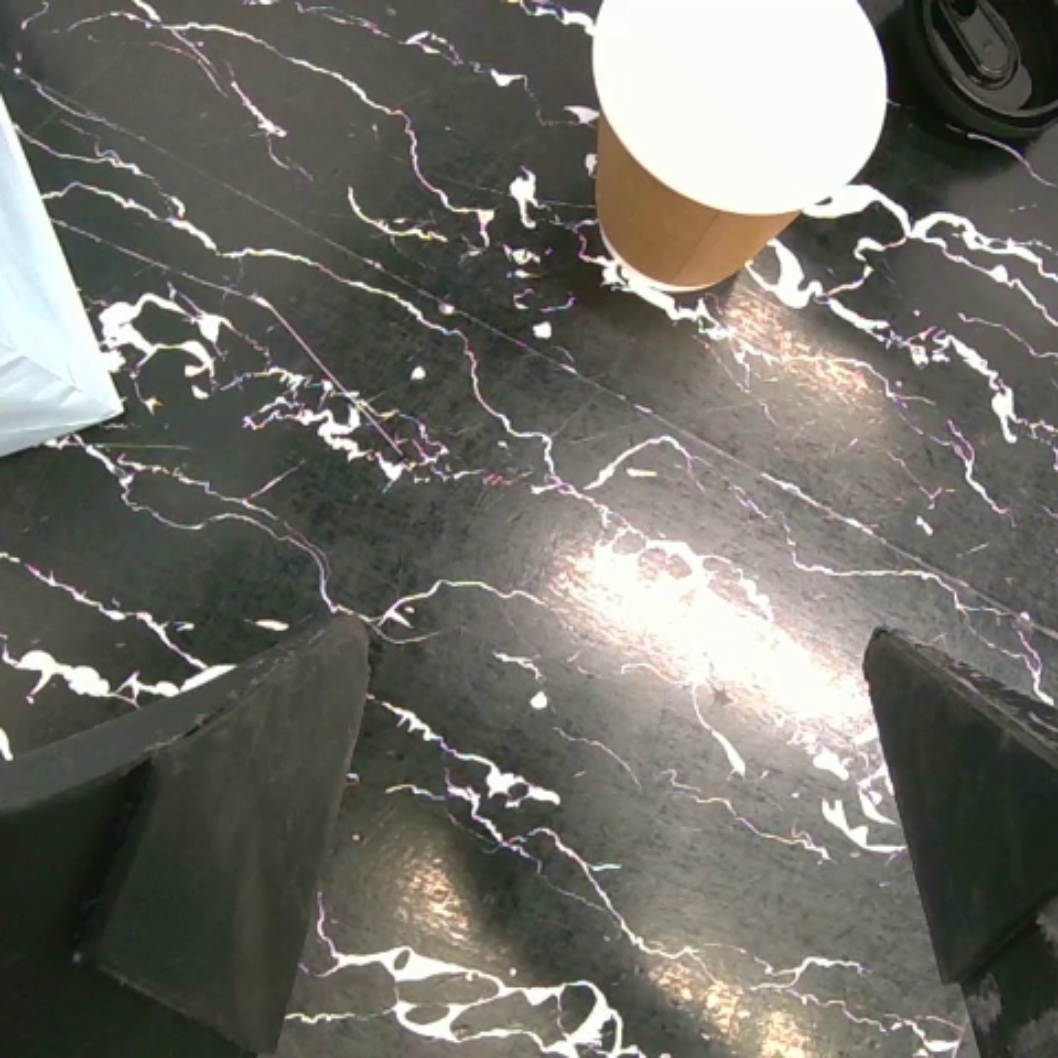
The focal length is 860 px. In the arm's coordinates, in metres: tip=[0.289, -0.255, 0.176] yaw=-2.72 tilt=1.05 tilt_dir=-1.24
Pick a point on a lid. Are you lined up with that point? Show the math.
Lid: at (746, 100)
Where the gripper would land, going straight down: (555, 668)
Gap right in the picture ≈ 0.043 m
Gap up in the picture ≈ 0.159 m
Picture right, in the arm's axes = (cos(yaw), sin(yaw)) = (cos(-2.72), sin(-2.72)) = (-0.912, -0.409)
Picture up, in the arm's axes = (-sin(yaw), cos(yaw)) = (0.409, -0.912)
Move = gap right * picture right + gap up * picture up = 0.043 * (-0.912, -0.409) + 0.159 * (0.409, -0.912) = (0.026, -0.163) m
Goal = tip + move = (0.289, -0.255) + (0.026, -0.163) = (0.315, -0.418) m
Distance to move = sqrt(0.026^2 + (-0.163)^2) = 0.165 m
Lined up (within 0.02 m)? 0.165 >= 0.02, so no
